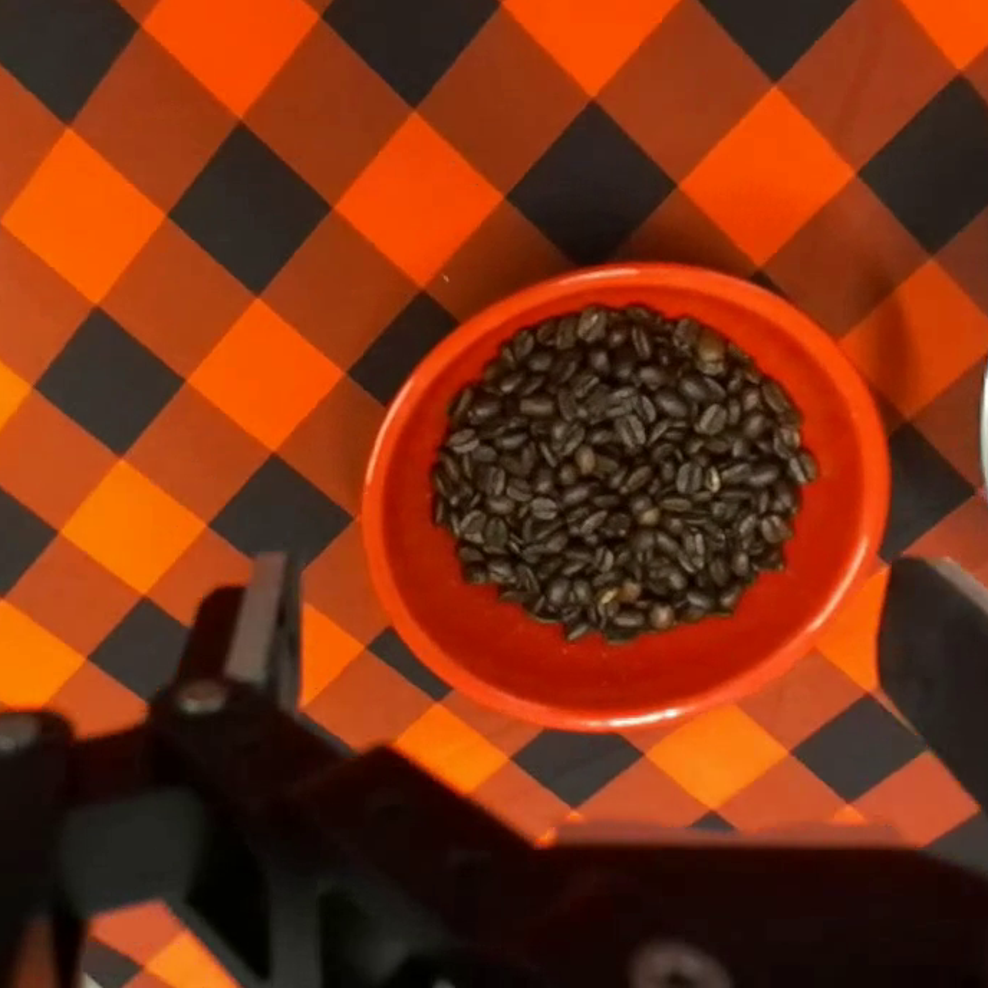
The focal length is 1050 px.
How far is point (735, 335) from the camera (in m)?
0.334
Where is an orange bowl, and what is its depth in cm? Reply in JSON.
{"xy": [562, 684], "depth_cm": 36.8}
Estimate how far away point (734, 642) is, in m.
0.358
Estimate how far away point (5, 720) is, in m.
0.108
